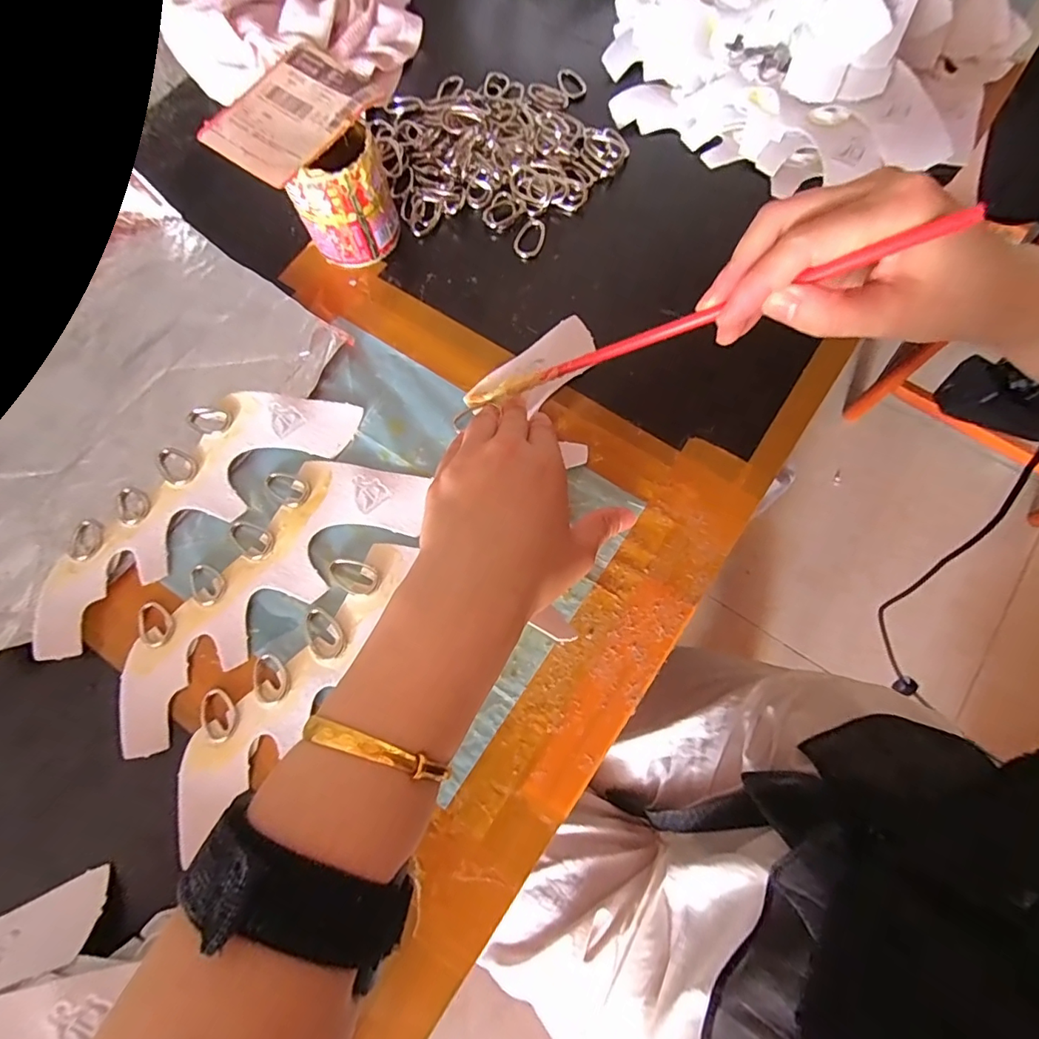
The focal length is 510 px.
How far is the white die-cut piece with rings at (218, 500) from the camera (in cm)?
31.8
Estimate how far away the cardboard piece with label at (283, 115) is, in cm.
32.0
